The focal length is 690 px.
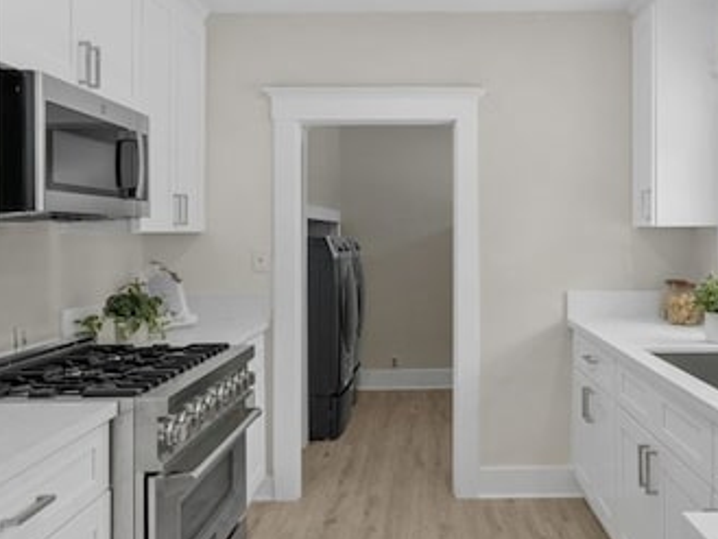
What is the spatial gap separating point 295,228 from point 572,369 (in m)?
1.60

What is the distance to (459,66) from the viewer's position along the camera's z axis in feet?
11.5

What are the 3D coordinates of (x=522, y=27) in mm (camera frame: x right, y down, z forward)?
(849, -1248, 3447)

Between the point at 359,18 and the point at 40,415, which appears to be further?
the point at 359,18

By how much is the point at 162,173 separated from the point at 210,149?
0.60m

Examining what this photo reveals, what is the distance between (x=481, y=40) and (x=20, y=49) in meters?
2.23

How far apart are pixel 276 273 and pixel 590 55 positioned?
1.97 metres

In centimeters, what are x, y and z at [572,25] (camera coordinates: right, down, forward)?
(111, -126, 342)

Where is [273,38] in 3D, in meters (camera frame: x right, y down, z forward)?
(-0.43, -1.20, 3.59)

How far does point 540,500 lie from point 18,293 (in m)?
2.53

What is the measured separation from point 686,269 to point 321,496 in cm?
222

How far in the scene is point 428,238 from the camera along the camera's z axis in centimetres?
614

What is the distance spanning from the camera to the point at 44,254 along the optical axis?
2.79 meters

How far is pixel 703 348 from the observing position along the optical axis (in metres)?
2.54

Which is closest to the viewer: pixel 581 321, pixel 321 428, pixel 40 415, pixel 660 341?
pixel 40 415

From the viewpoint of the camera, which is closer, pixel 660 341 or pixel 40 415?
pixel 40 415

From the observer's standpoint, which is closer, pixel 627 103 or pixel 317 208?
pixel 627 103

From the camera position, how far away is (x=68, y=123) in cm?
208

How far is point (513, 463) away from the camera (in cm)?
354

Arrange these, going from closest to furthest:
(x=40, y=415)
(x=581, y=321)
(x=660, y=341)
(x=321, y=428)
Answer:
(x=40, y=415), (x=660, y=341), (x=581, y=321), (x=321, y=428)

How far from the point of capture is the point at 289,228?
358cm

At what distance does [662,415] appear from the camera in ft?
6.93

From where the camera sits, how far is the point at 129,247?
11.6 feet
